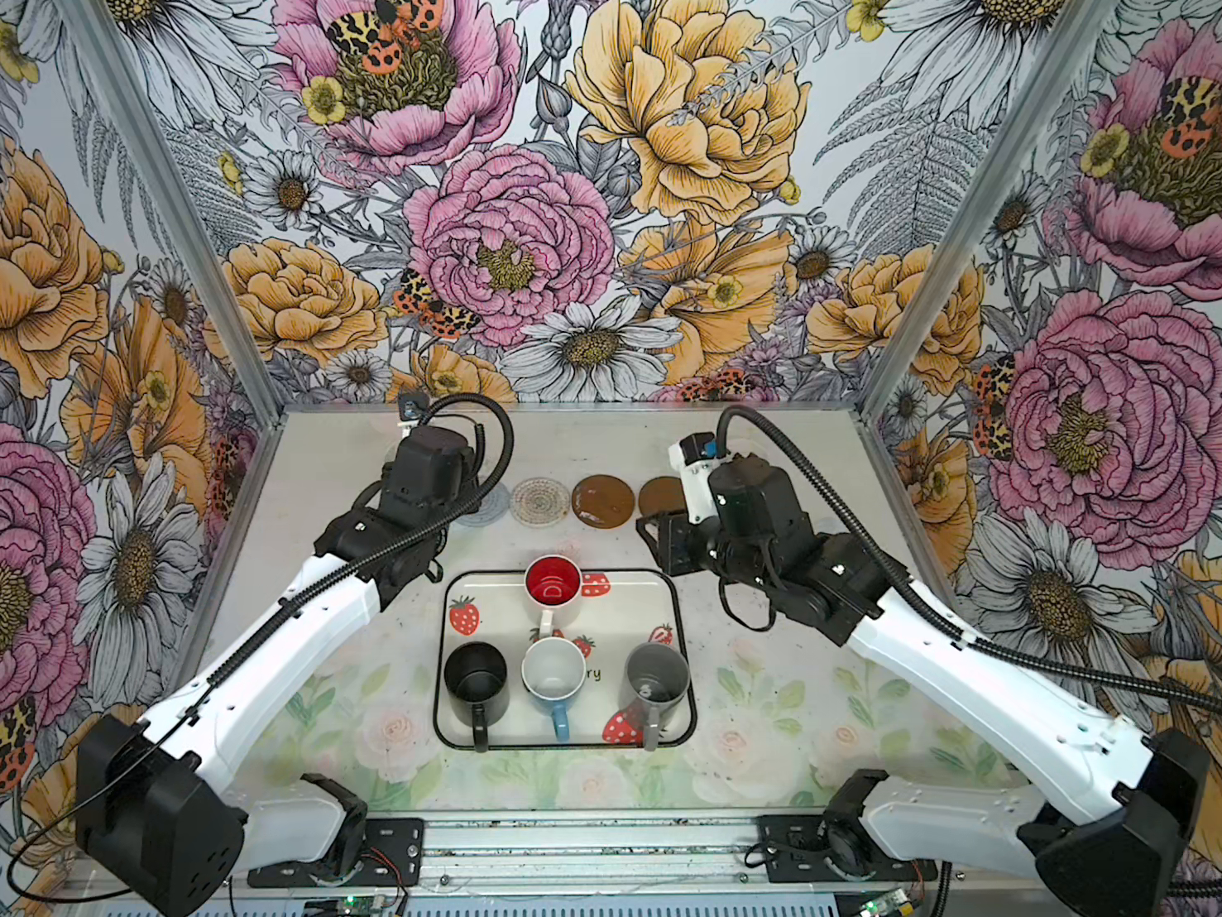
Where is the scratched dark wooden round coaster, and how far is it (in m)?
(601, 500), 1.099 m
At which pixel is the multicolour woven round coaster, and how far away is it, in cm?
(538, 502), 109.4 cm
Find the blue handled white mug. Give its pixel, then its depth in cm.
(554, 668), 86.0 cm
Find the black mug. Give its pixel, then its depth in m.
(478, 674), 0.879 m
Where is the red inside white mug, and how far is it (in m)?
(553, 581), 0.957 m
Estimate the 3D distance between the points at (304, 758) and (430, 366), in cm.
70.2
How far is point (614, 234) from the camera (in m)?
1.013
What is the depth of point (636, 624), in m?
0.938
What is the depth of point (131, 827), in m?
0.424
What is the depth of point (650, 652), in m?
0.802
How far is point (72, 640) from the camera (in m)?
0.749
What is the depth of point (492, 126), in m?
0.896
